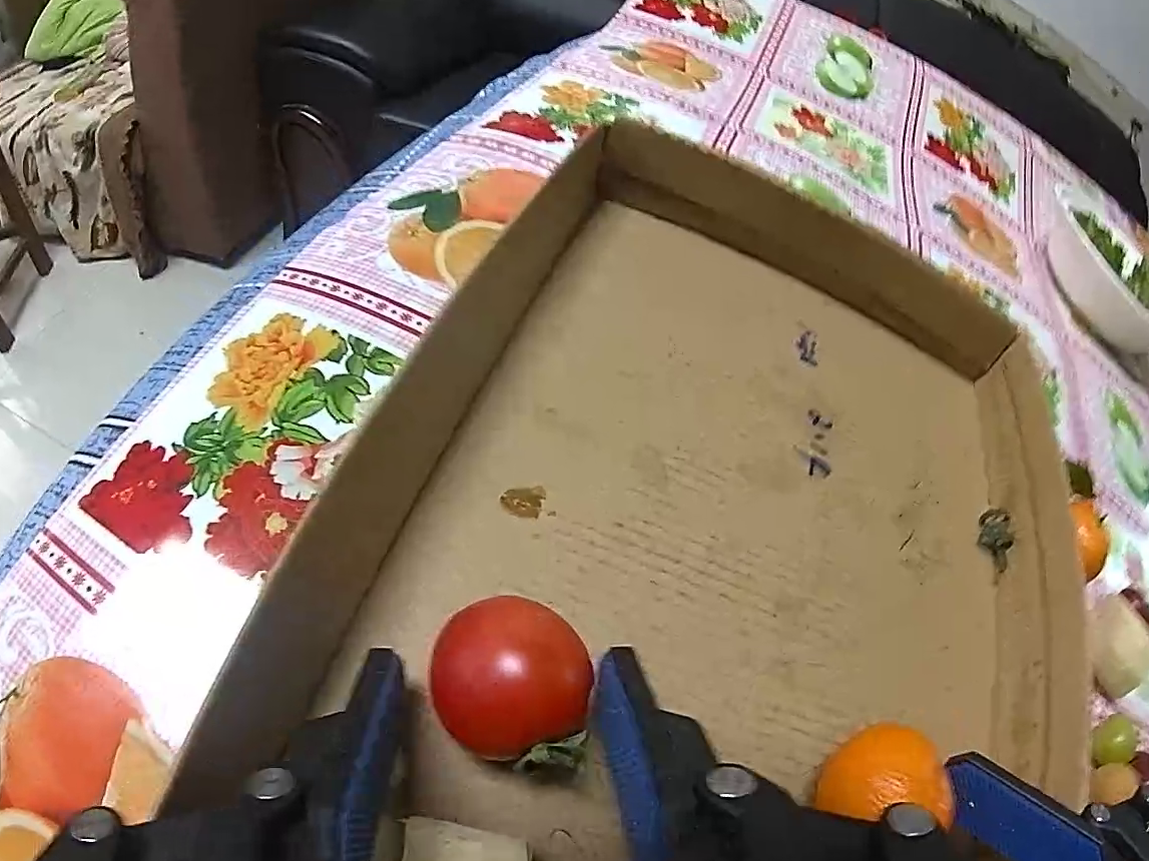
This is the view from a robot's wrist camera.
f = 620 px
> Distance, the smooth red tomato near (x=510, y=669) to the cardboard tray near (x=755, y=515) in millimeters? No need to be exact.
around 92 millimeters
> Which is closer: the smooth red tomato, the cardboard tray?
the smooth red tomato
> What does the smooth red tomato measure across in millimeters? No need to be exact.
around 32 millimeters
